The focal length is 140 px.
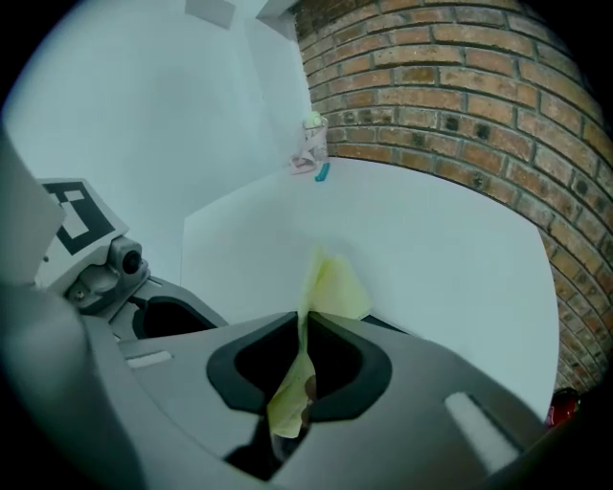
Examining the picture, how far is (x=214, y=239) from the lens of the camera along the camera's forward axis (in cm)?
25.8

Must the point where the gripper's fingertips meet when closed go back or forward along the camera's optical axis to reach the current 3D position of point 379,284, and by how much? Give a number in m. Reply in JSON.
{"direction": "forward", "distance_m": 0.029}

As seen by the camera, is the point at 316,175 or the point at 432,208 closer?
the point at 432,208

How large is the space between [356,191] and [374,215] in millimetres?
94

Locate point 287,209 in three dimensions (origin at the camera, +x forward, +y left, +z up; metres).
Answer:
(0.284, 0.035, 0.068)

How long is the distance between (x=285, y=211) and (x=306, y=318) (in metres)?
0.21

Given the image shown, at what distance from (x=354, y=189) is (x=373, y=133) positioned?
0.27 metres

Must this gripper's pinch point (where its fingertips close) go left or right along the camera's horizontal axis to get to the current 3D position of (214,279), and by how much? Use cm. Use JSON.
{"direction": "left", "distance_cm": 12.3}

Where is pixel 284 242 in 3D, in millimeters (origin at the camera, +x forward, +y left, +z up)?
(210, 30, 0)

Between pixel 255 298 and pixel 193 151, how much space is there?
0.55 m

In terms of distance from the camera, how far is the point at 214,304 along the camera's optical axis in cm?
15.3

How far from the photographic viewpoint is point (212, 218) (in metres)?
0.34

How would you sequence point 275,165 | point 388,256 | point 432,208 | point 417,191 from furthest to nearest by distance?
1. point 275,165
2. point 417,191
3. point 432,208
4. point 388,256

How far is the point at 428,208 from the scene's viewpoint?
207mm

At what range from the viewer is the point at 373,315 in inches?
4.83

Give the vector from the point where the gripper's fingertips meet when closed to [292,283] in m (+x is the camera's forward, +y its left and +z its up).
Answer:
(0.051, 0.007, 0.007)

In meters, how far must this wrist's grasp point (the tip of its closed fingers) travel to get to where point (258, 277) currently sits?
0.09

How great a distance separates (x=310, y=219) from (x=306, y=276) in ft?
0.36

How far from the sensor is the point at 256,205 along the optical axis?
33.0 cm

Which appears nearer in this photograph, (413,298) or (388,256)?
(413,298)

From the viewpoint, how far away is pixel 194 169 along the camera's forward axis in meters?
0.40

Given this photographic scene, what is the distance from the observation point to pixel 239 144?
43.1 cm

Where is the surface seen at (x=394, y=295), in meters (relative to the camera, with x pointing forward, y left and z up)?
(0.124, -0.087, -0.051)

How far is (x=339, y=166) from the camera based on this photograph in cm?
44.0

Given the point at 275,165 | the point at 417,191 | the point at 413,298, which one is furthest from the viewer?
the point at 275,165

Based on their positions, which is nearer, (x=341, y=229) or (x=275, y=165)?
(x=341, y=229)

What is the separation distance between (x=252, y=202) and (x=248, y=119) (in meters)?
0.35
